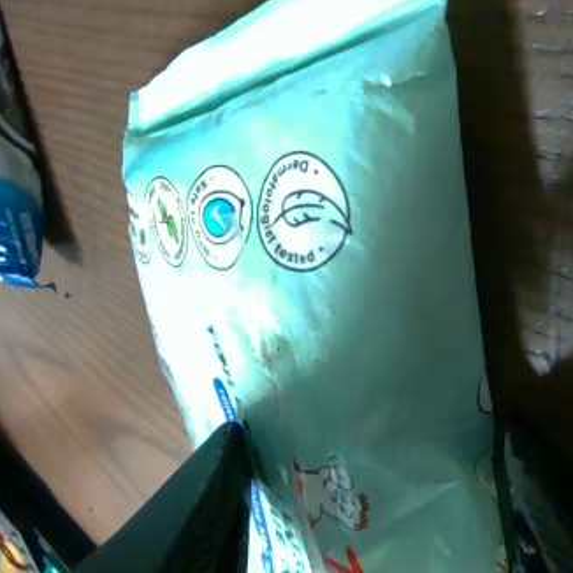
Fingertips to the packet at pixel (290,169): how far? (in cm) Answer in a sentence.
Distance from the claw tips to the packet at pixel (290,169) is estimated at 5.1 cm.
